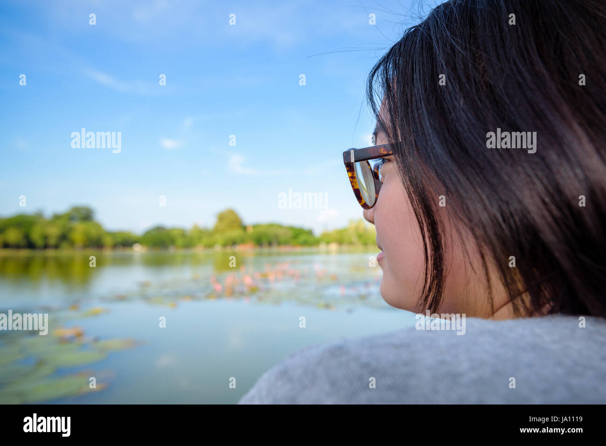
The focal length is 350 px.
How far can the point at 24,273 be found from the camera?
7.07 meters

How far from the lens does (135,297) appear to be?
16.9ft

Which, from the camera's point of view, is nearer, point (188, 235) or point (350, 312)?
point (350, 312)

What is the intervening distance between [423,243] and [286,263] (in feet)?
28.1

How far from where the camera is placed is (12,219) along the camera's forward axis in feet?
27.9

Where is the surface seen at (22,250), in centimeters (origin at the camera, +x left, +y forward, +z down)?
(748, 930, 72)

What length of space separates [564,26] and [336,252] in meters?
12.8

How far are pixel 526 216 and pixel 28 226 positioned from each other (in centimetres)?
1066

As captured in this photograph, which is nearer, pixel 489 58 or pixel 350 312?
pixel 489 58

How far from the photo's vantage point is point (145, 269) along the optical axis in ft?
27.7

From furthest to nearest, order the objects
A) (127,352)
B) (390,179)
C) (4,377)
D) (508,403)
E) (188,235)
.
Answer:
(188,235)
(127,352)
(4,377)
(390,179)
(508,403)

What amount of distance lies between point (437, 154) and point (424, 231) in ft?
0.39

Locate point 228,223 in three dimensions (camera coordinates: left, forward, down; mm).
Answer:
(2201, 10250, 0)

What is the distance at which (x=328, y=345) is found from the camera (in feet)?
0.87

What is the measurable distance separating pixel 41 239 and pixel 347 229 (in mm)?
7597

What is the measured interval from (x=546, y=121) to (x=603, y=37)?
146mm

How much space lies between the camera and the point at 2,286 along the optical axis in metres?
5.82

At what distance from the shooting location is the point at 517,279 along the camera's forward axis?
0.44 meters

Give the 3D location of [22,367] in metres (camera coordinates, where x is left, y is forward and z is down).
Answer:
(2.49, 3.09, 1.29)

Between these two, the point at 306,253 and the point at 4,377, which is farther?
the point at 306,253

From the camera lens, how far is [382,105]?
638 millimetres

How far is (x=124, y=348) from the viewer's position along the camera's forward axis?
3623 mm

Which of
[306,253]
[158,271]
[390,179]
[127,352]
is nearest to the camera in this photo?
[390,179]
